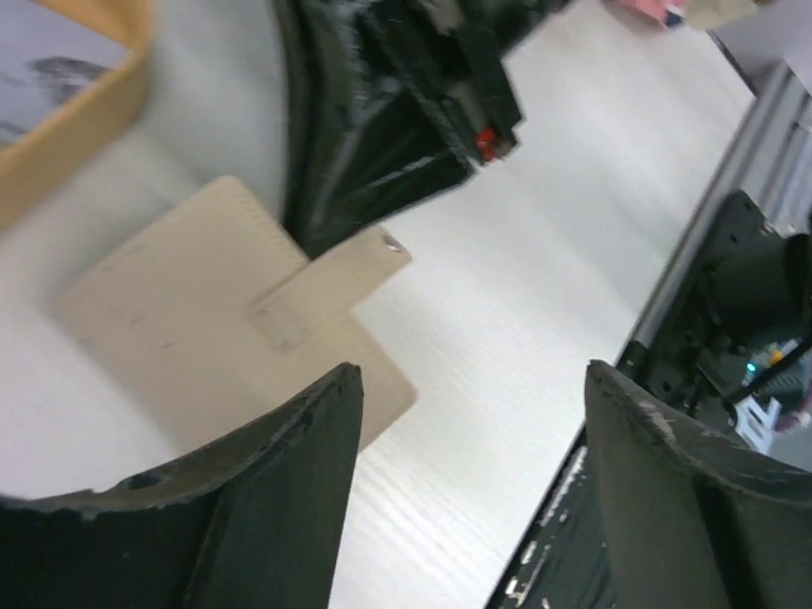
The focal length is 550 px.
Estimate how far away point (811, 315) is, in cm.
29.2
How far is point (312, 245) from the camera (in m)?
0.212
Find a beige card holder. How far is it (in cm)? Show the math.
Pixel: (215, 320)
Endpoints: (159, 423), (362, 232)
Size in the image = √((362 - 159)² + (423 - 232)²) = 279 px
Actual size ≈ 10.2 cm
Distance from the camera = focal length · actual size / size in the image = 550 · 10.2 / 279 = 20.1 cm
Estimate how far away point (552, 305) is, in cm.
30.2
